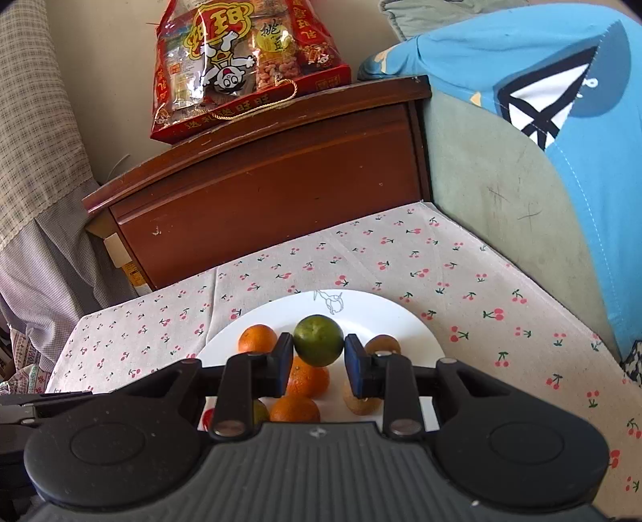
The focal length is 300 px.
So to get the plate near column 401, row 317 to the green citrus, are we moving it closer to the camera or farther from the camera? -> Closer.
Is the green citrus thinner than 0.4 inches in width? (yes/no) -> No.
